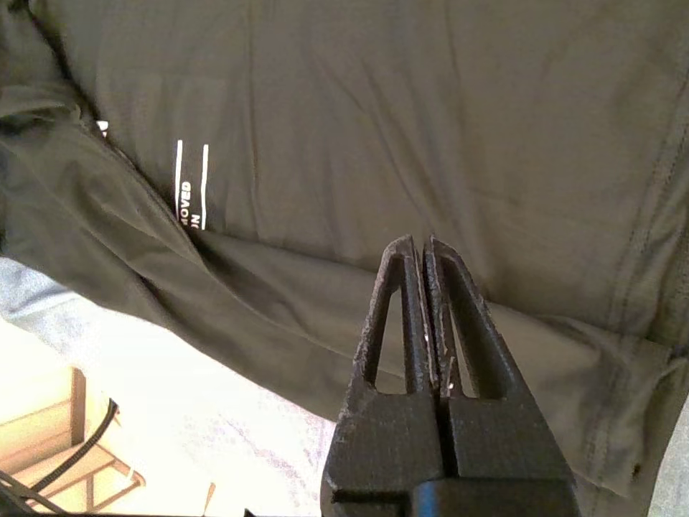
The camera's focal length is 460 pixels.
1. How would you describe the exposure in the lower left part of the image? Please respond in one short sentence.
The lower left part of the image is overexposed and appears washed out.
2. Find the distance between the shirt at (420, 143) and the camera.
Along the camera's viewing axis, the shirt at (420, 143) is 0.248 m out.
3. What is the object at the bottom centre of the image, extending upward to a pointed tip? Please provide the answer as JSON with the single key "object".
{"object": "black robot gripper"}
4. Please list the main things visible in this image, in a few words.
Dark garment, pale surface, black gripper, dark cable
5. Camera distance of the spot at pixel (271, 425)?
The range from the camera to the spot at pixel (271, 425) is 0.342 m.
